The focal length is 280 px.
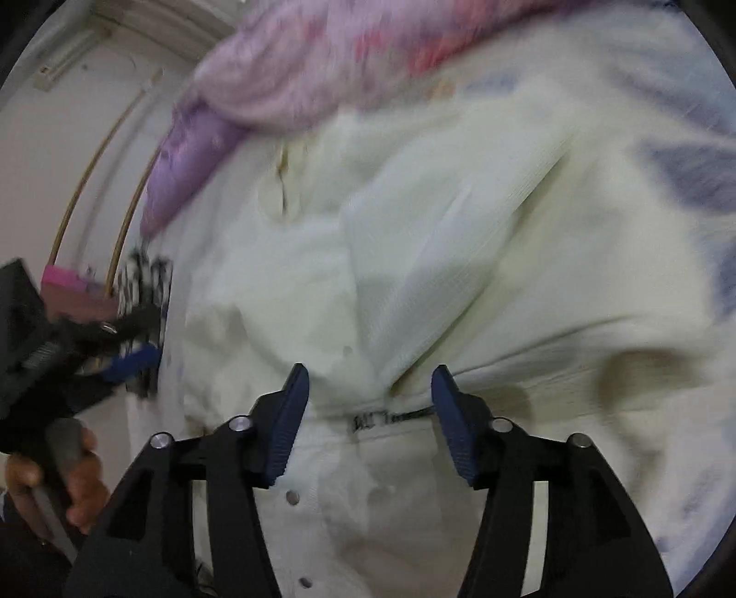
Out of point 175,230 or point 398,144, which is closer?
point 398,144

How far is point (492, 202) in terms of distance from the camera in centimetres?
17.9

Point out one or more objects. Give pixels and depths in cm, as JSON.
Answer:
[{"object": "small black lettering", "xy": [377, 419], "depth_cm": 18.7}, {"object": "folded sleeve", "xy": [437, 258], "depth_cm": 19.3}]

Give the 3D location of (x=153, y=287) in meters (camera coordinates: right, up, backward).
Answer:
(-0.509, 0.027, -0.530)

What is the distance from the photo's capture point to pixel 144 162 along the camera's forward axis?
1692mm

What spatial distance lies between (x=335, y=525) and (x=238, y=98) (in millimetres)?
638

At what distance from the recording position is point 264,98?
1.217ft

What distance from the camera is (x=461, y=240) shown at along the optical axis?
0.18m

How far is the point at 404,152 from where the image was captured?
239 mm

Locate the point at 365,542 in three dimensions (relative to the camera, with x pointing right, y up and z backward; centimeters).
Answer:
(-0.3, -18.8, -15.9)

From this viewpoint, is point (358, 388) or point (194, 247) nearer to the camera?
point (358, 388)

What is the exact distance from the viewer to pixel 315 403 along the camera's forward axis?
0.729ft

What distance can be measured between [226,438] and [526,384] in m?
0.15

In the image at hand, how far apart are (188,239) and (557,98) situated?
2.382 feet

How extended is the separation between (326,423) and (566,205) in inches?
9.38

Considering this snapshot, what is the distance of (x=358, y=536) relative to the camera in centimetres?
16.3

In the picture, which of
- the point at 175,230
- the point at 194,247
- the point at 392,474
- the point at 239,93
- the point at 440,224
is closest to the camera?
the point at 392,474

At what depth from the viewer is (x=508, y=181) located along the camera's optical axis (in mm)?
175
